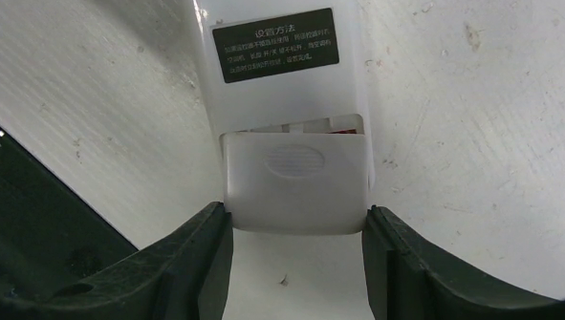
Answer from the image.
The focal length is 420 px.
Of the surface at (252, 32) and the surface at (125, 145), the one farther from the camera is the surface at (125, 145).
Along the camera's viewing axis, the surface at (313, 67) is 13 cm out.
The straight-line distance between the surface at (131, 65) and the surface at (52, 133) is 4 cm.
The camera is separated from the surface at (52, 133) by 16 cm.
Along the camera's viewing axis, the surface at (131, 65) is 15 cm out.
